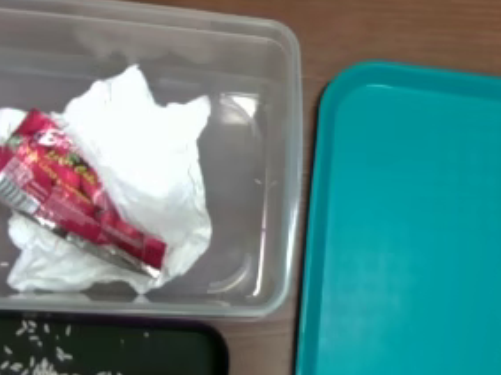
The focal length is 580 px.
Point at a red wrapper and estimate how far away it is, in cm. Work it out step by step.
Pixel: (36, 176)
Opposite edges: (8, 142), (132, 266)
Span in pixels = √((132 - 8)² + (266 - 142)²) = 175 px
Physical span ≈ 11.3 cm
Distance from the camera = focal length × physical span / span in pixels = 580 × 11.3 / 175 = 37.5 cm
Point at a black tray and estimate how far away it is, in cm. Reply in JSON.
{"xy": [170, 354], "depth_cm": 42.3}
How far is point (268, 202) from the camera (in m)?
0.447
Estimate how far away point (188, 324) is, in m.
0.427
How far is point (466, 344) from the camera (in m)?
0.459
